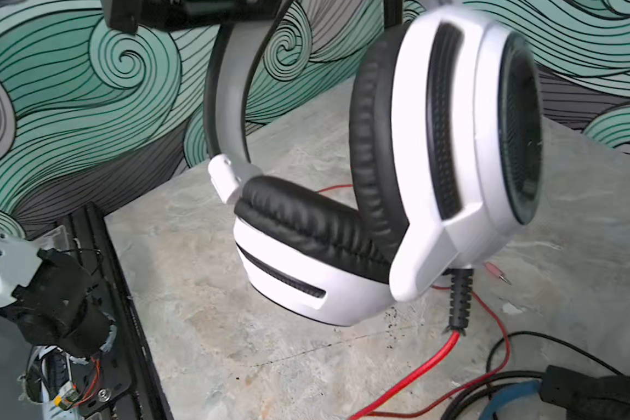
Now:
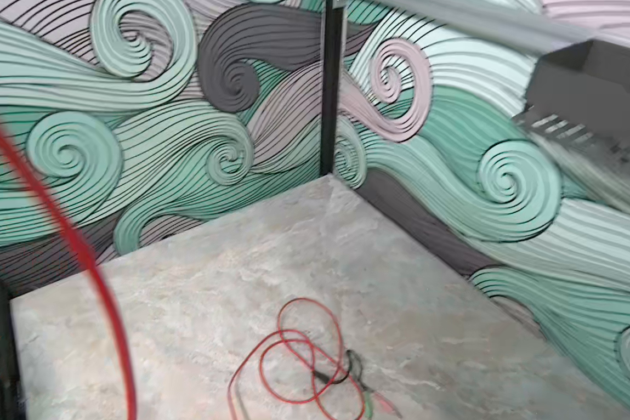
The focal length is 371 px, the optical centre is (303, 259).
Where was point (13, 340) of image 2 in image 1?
[112, 250]
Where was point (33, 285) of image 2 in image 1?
[121, 203]
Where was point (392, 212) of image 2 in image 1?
hidden
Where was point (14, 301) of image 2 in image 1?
[107, 218]
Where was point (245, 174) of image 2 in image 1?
[305, 64]
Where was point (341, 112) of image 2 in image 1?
out of view
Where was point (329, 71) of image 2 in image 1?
out of view
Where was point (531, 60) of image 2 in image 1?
out of view
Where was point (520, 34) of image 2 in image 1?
out of view
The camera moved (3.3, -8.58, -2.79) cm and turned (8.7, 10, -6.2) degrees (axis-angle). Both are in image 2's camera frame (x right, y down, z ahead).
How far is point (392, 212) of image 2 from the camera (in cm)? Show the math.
In image 1: hidden, so can't triangulate
Estimated depth: about 82.3 cm
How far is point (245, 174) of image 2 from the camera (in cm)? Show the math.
In image 1: (305, 64)
Lens distortion: small, but non-square pixels can throw off triangulation
Estimated depth: about 86.7 cm
